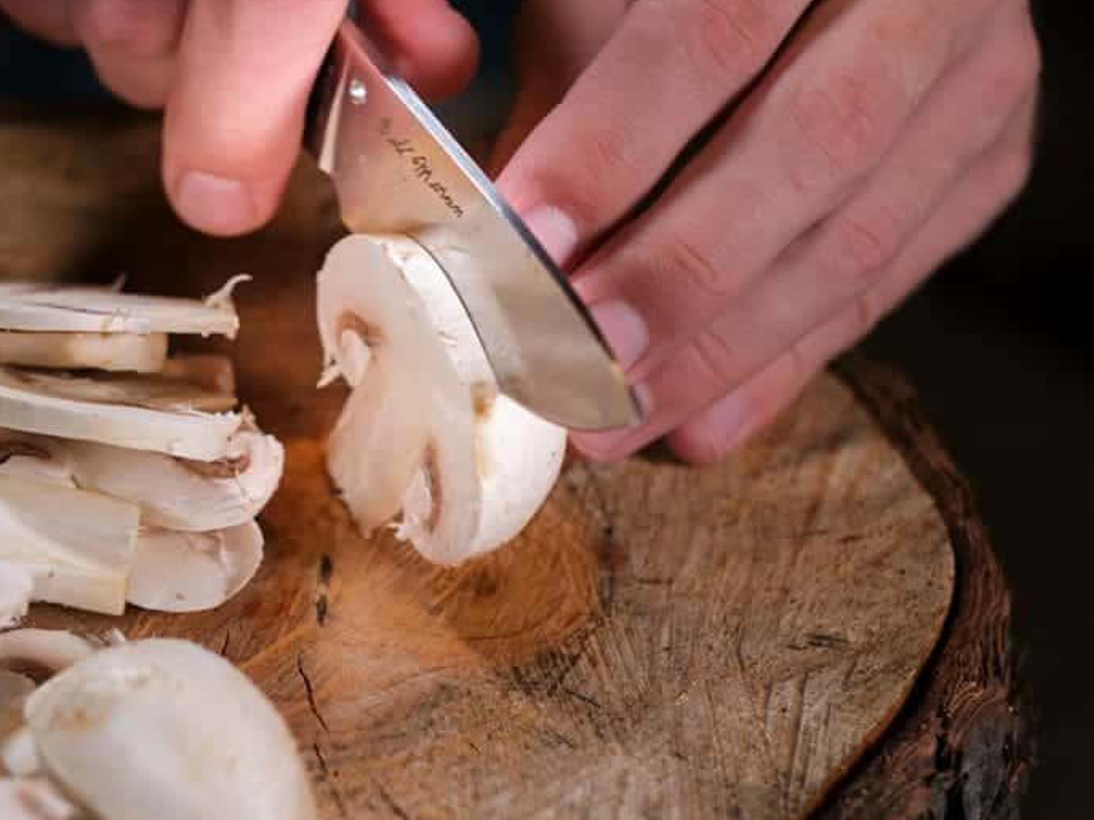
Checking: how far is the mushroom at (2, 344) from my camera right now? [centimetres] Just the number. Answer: 41.1
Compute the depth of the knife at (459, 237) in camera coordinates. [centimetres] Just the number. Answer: 39.4
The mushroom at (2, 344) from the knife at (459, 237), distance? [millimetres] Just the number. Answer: 88
